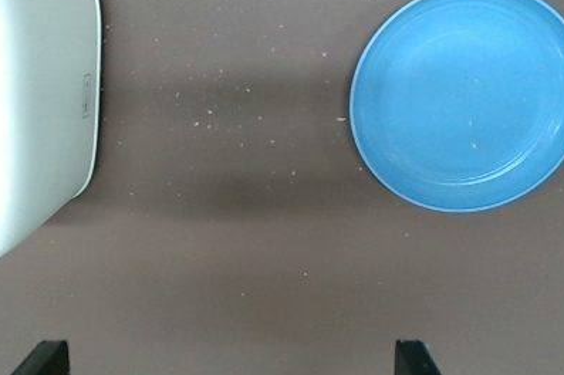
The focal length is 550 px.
The separation between the fingertips and the toaster at (9, 108) measures 26 cm.
